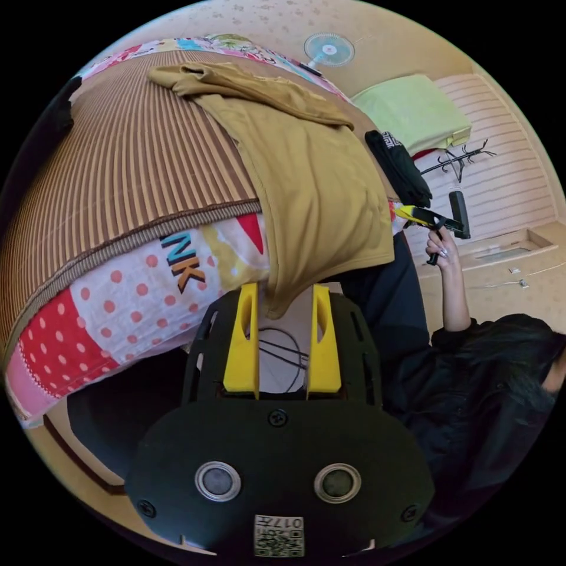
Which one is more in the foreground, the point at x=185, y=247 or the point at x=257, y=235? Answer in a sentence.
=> The nearer one is the point at x=185, y=247.
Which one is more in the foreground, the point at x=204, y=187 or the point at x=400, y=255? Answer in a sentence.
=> The nearer one is the point at x=204, y=187.
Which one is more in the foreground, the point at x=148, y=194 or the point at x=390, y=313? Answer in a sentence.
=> The nearer one is the point at x=148, y=194.
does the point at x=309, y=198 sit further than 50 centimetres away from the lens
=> no
